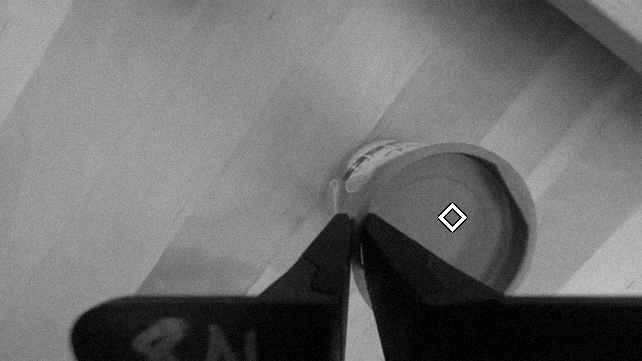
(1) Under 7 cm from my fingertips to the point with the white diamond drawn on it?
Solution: yep
